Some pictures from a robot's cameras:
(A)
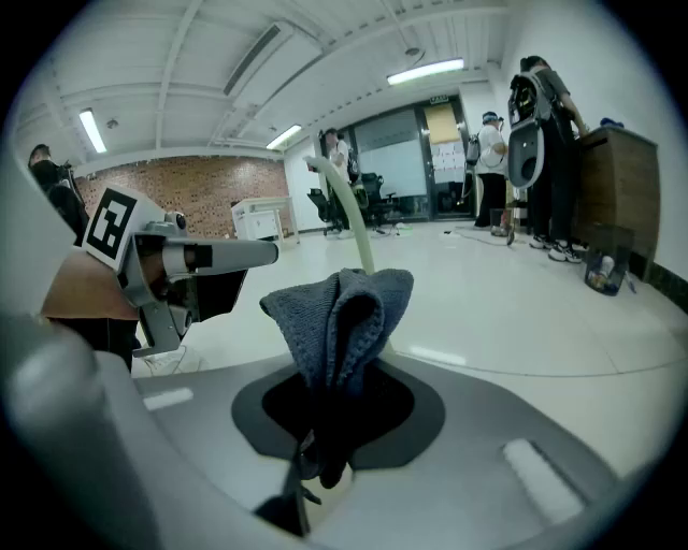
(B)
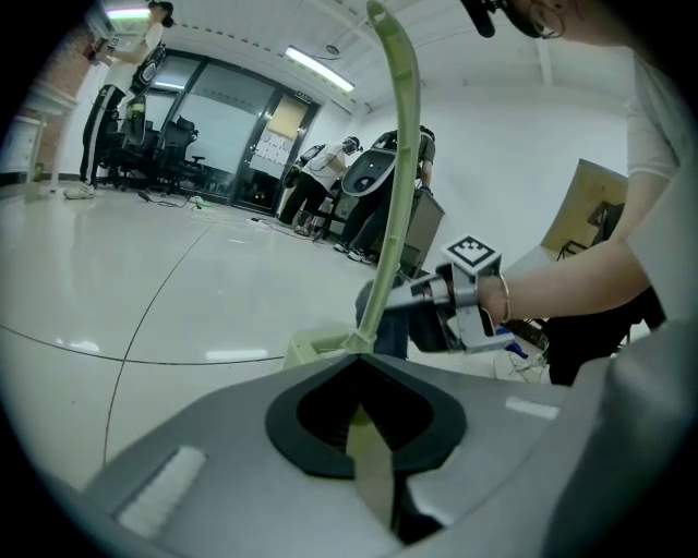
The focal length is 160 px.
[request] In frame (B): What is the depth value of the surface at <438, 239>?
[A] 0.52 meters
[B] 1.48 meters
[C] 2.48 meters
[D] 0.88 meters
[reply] B
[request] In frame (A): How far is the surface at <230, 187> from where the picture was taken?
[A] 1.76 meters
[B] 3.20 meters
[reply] B
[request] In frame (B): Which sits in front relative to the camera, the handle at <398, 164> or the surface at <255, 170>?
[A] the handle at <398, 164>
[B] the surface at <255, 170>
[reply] A
